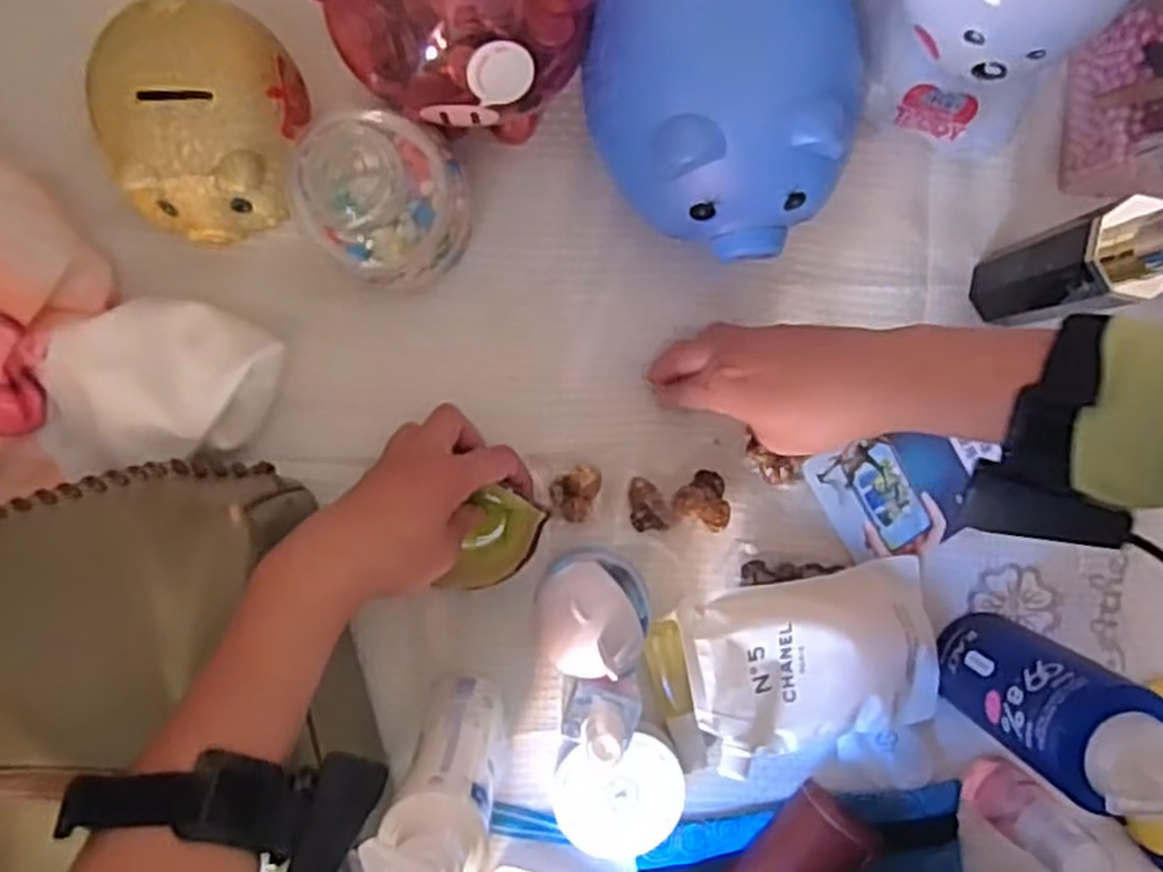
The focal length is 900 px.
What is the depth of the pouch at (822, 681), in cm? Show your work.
Edge pixels: (690, 694), (935, 640)
Physical span ≈ 15.0 cm
Span in pixels = √((935 − 690)² + (694 − 640)²) = 251 px
Depth = focal length × physical span / span in pixels = 900 × 15.0 / 251 = 53.8 cm
